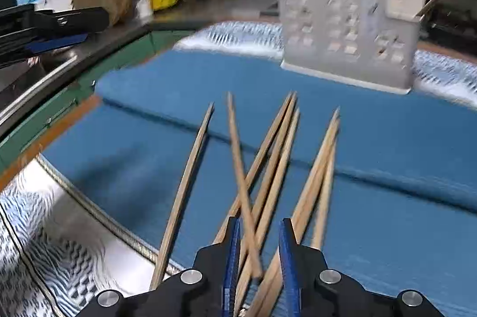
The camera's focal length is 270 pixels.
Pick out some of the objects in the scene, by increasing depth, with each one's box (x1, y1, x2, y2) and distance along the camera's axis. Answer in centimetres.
- wooden chopstick: [227, 92, 263, 278]; 19.5 cm
- wooden chopstick: [150, 103, 214, 290]; 20.5 cm
- wooden chopstick: [213, 92, 293, 244]; 25.7 cm

